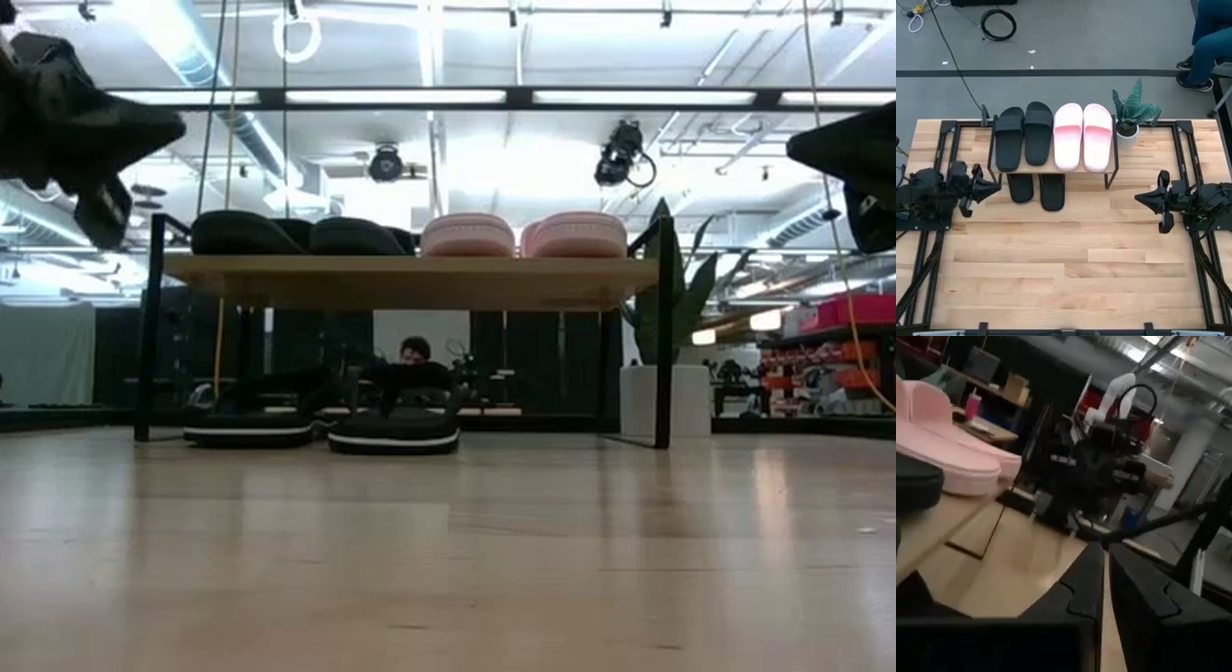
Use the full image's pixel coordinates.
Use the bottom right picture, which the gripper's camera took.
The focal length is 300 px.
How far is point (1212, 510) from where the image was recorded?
75.7cm

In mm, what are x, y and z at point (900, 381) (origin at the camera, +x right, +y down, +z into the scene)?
(-171, -128, 324)

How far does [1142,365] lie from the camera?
4.532m

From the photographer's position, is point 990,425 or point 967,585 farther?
point 990,425

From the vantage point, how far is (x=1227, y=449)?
14.974 feet

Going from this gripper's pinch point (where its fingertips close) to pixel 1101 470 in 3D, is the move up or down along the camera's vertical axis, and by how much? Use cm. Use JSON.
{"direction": "up", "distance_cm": 8.2}

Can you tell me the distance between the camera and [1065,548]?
68.4 cm

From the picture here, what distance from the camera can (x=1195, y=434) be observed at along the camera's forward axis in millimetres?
4648

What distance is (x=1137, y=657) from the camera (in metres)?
0.074

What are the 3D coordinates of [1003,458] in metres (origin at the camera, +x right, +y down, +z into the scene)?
(-0.072, -0.054, 0.361)

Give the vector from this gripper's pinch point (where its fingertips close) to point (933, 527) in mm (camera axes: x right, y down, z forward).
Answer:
(-105, -4, 104)

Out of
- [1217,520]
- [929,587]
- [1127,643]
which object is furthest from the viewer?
[1217,520]

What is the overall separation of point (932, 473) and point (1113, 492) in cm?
42.3

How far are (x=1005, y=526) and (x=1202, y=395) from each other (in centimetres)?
480.5

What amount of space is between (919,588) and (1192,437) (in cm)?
498.6

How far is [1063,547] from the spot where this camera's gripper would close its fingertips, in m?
0.581

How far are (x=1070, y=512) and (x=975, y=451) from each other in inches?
18.98

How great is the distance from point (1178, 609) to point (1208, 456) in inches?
202.82

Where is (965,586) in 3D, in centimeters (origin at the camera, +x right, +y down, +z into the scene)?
(-13.0, 10.9, 40.4)

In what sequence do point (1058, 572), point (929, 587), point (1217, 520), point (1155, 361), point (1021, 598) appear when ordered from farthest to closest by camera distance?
point (1155, 361), point (1217, 520), point (1058, 572), point (1021, 598), point (929, 587)

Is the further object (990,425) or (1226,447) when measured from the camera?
(1226,447)

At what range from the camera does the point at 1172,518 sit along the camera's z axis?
2.480 feet

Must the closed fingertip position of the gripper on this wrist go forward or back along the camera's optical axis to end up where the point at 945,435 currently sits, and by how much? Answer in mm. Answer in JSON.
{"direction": "forward", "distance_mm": 252}

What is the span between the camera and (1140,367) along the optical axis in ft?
14.940

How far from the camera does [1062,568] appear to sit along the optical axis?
1.909 feet

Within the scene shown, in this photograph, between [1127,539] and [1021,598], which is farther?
[1127,539]

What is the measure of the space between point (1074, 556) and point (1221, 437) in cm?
474.2
